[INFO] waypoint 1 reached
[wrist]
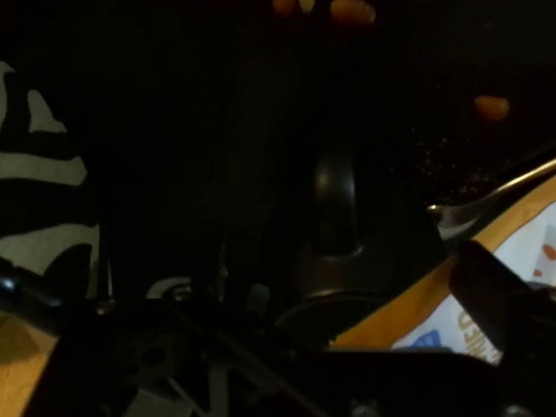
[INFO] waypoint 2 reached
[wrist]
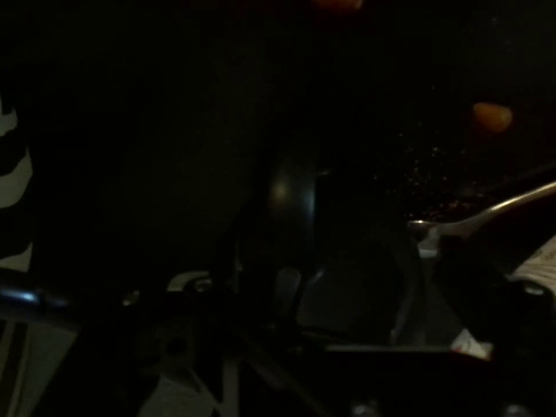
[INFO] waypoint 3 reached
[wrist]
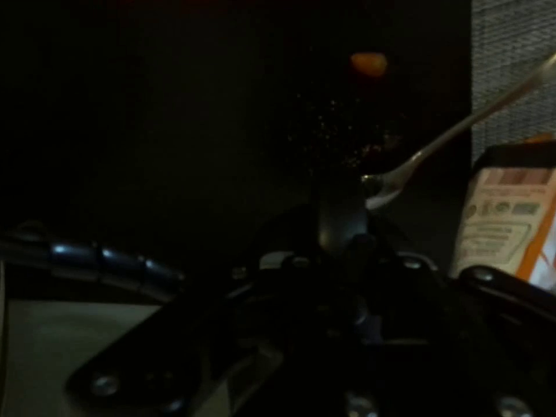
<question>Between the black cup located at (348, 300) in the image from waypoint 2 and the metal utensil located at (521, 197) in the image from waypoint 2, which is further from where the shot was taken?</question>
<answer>The metal utensil.</answer>
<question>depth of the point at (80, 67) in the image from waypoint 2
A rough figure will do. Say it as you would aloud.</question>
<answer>Two hundred fourteen millimetres.</answer>
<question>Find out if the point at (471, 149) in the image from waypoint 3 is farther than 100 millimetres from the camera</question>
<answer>Yes.</answer>
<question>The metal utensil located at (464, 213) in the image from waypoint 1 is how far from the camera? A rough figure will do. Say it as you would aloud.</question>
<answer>Two hundred seventy-one millimetres.</answer>
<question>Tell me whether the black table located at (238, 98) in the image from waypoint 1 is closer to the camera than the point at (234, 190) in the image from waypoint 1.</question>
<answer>Yes.</answer>
